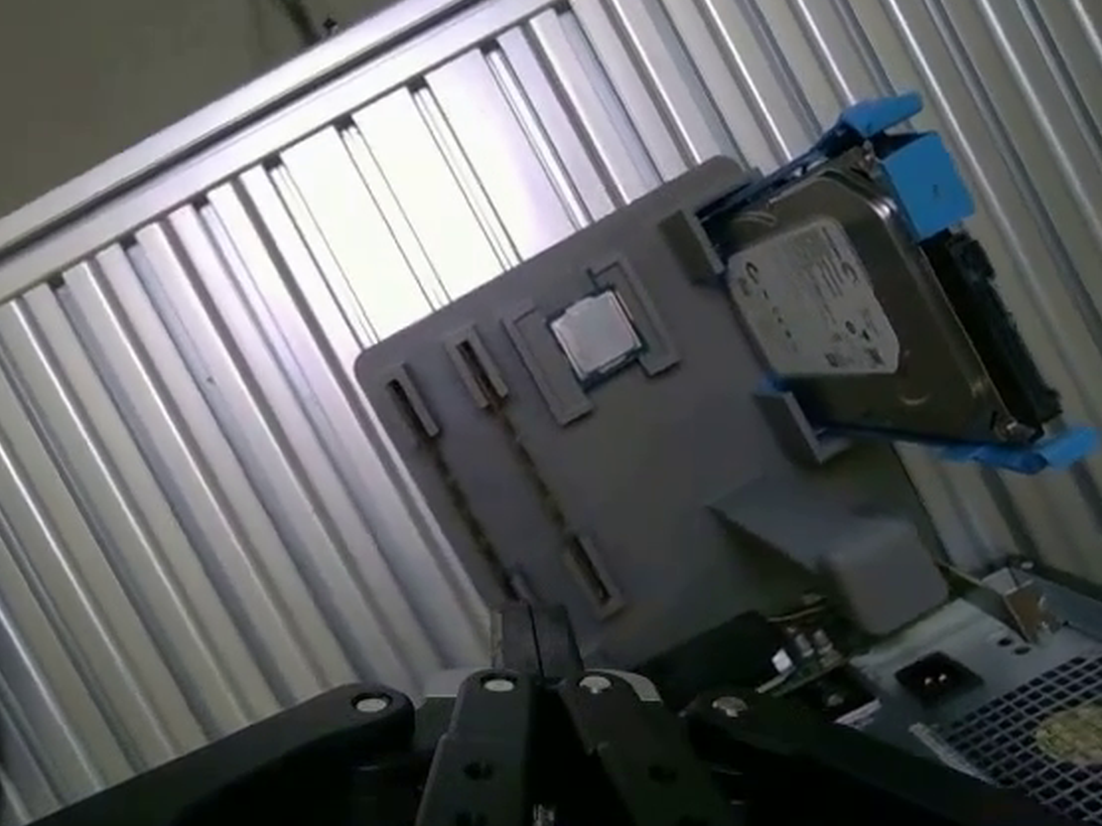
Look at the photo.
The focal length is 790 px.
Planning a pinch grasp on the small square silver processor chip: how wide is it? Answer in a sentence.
To grasp the small square silver processor chip, the gripper must open about 1.3 in.

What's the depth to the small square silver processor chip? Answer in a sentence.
The photo places the small square silver processor chip at a depth of 14.1 in.

